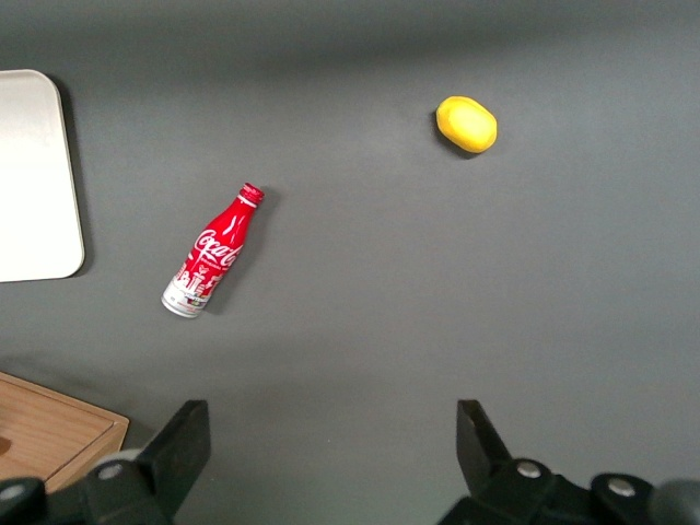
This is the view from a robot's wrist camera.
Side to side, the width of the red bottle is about 5.3 cm.
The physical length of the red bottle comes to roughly 19.3 cm.
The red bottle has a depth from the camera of 53.3 cm.
